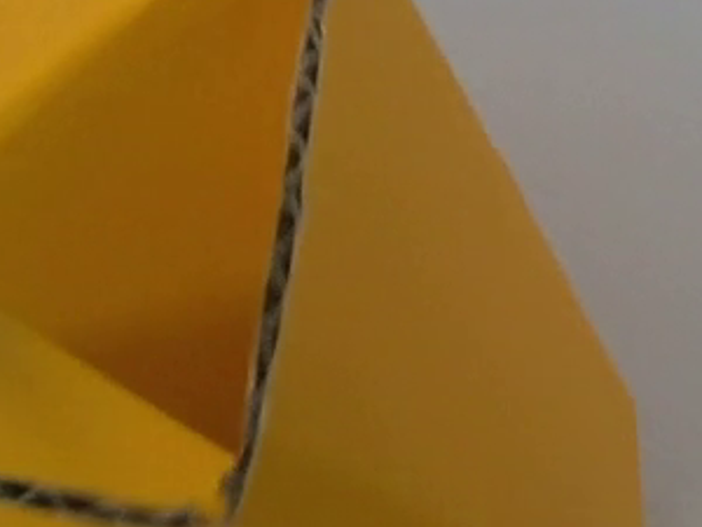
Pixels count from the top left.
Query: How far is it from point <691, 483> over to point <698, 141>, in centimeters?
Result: 8.3 cm
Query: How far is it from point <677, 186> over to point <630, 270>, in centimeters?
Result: 2.4 cm
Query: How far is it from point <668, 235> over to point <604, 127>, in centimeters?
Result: 3.5 cm
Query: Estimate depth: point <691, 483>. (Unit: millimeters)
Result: About 186 mm.
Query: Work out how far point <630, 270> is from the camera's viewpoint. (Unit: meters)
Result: Point <630, 270> sits about 0.210 m away.
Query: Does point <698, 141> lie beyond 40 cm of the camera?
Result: No
